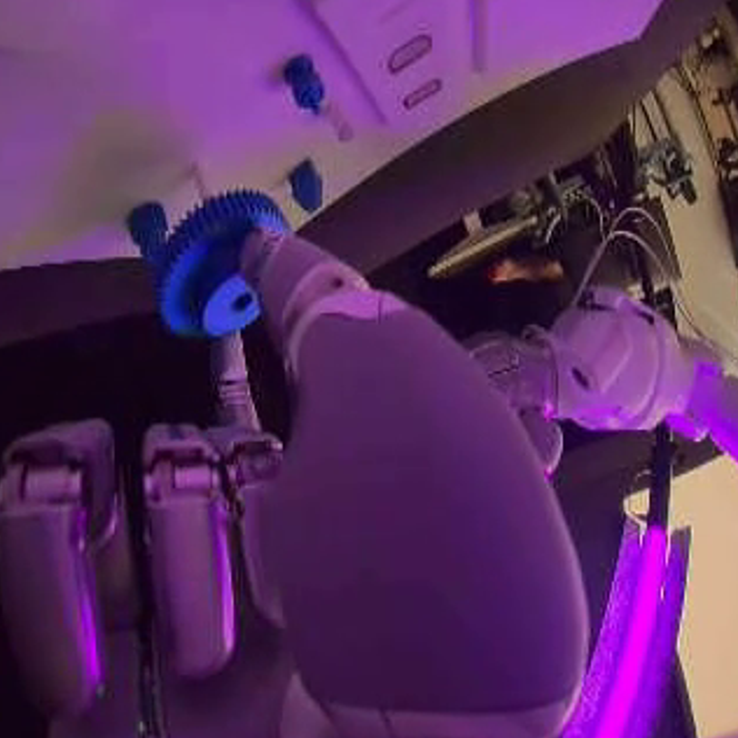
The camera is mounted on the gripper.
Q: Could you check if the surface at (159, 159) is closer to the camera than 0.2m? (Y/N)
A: Y
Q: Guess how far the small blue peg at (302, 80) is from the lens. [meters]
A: Approx. 0.112m
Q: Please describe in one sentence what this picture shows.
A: Under purple lighting, a robotic hand grips a blue toothed gear near a pale surface that holds several smaller blue parts, with cables and other equipment in the background.
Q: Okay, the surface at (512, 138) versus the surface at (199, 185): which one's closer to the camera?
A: The surface at (199, 185)
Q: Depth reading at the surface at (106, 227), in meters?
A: Approx. 0.124m
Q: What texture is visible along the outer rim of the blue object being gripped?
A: Evenly spaced ridges or teeth
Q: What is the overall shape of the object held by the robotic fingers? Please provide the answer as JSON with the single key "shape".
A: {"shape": "round"}
